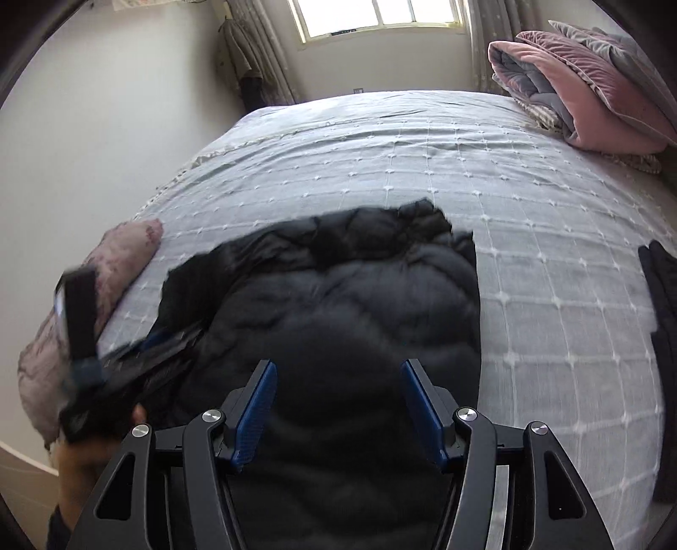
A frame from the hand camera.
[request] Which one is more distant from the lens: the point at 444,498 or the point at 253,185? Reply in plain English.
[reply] The point at 253,185, by depth.
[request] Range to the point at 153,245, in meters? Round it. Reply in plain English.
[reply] The depth is 0.46 meters.
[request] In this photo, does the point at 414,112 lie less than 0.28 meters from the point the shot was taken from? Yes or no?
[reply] no
